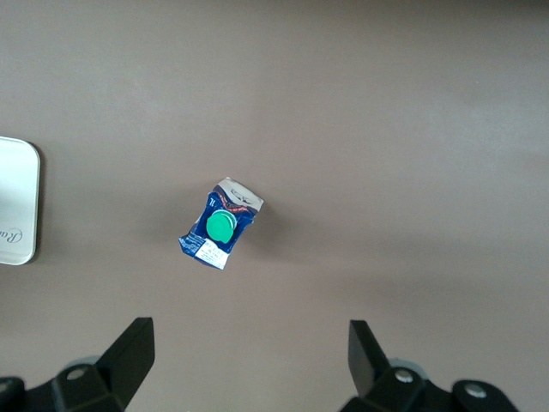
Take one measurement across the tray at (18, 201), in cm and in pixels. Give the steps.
Physical span ≈ 21.8 cm
Opposite edges: (20, 140), (20, 264)
Span in pixels = 264 − 140 = 124 px
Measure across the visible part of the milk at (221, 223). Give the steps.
Physical span ≈ 5.2 cm
Opposite edges: (202, 212), (240, 235)
Span in pixels = √((240 − 202)² + (235 − 212)²) = 44 px
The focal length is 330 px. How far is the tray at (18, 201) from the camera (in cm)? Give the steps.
Depth = focal length × physical span ÷ span in pixels = 330 × 21.8 ÷ 124 = 58.0 cm
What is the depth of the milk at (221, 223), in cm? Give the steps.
Depth = focal length × physical span ÷ span in pixels = 330 × 5.2 ÷ 44 = 39.0 cm
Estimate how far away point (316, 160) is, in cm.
55.1
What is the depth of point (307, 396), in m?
0.62
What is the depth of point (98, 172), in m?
0.56
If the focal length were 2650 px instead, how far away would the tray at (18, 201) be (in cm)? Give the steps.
Depth = focal length × physical span ÷ span in pixels = 2650 × 21.8 ÷ 124 = 465.9 cm
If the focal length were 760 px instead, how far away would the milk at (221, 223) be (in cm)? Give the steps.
Depth = focal length × physical span ÷ span in pixels = 760 × 5.2 ÷ 44 = 89.8 cm
